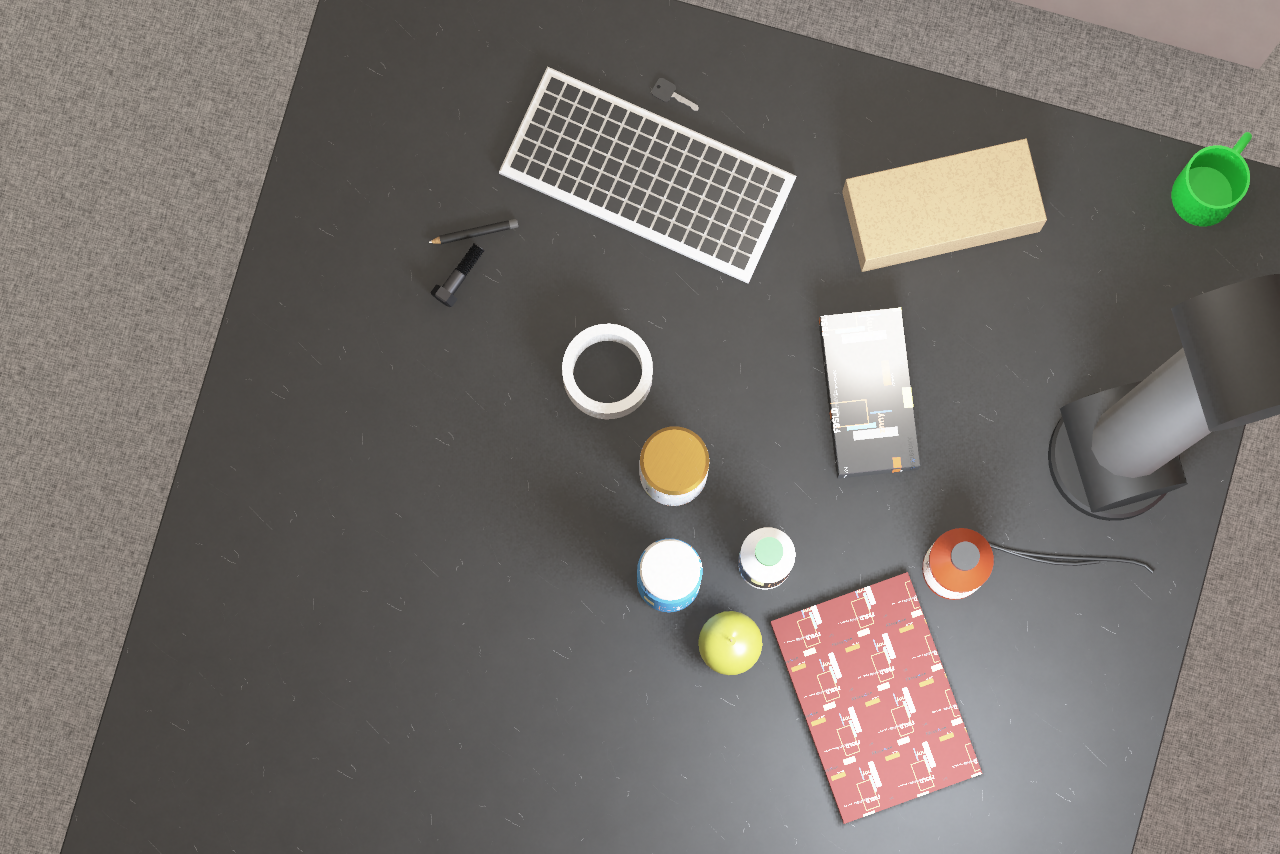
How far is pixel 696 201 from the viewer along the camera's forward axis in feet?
13.050

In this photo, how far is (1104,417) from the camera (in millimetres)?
3777

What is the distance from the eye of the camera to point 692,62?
13.174 feet

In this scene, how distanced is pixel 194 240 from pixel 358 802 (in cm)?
123.9

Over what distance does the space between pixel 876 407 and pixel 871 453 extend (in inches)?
1.99

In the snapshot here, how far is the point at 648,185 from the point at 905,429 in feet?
1.281

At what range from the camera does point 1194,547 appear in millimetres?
3946

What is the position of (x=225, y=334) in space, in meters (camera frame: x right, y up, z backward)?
(-0.455, 0.102, -3.974)

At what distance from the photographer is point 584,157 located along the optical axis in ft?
13.070

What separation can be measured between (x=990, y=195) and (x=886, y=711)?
0.570 m

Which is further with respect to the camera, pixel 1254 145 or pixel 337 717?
pixel 1254 145

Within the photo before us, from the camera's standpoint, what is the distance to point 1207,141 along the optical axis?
493.4 cm

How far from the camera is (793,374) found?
3970 millimetres

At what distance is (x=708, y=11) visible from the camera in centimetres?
402.3

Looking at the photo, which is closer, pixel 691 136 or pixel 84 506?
pixel 691 136

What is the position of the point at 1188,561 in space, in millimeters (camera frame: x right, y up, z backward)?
(598, -147, -3944)

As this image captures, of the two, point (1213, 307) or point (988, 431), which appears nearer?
point (1213, 307)
